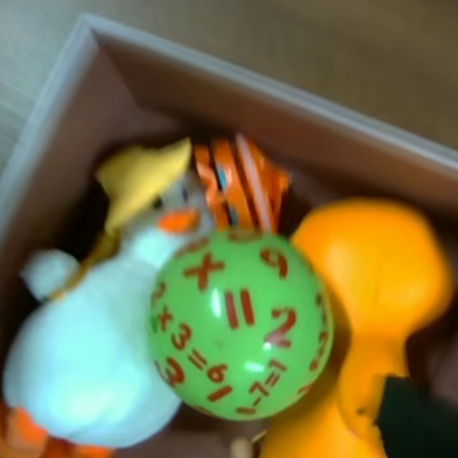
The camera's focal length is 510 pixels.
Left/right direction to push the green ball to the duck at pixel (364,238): right.
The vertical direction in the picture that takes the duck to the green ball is down.
